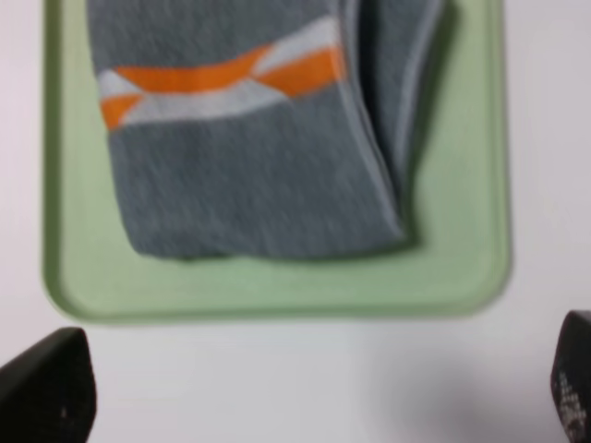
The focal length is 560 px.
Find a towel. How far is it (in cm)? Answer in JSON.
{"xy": [259, 115], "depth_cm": 31.6}
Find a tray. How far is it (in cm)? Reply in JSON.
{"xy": [454, 268], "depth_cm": 32.4}
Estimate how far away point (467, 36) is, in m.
0.329
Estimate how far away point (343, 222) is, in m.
0.303
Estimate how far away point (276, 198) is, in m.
0.311
